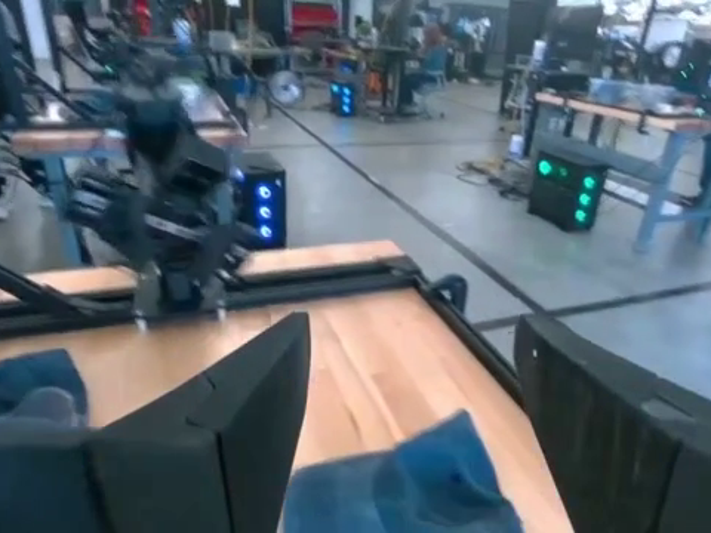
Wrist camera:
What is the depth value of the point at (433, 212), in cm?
392.8 centimeters
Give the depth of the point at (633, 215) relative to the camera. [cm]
404.1 centimeters
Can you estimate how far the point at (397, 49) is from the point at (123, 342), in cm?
574.3 centimeters
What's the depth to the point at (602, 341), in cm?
236.2 centimeters
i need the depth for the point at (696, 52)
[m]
3.426 meters
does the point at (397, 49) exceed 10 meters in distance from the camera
nope
